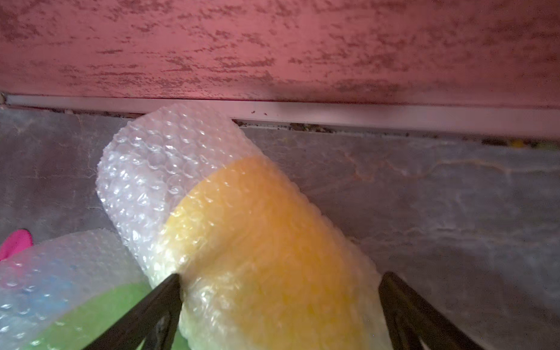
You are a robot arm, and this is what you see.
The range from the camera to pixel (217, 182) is 0.108m.
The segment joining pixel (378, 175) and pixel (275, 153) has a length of 0.086m.
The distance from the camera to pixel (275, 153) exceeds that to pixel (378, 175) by 0.030m.
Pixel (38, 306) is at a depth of 0.113m.
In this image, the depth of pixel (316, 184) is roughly 0.167m.
